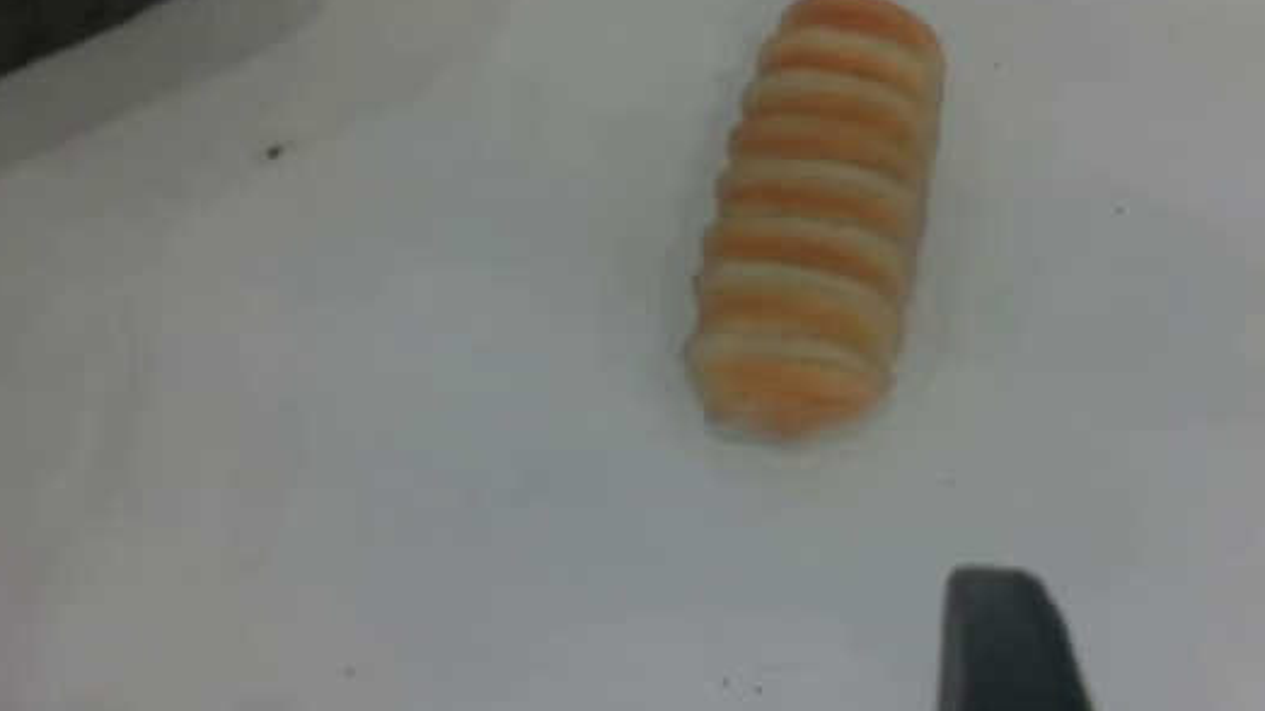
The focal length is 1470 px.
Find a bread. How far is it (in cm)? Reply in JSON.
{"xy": [804, 284], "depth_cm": 42.0}
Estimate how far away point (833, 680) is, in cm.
41.9
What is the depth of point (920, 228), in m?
0.449
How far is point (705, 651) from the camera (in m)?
0.423
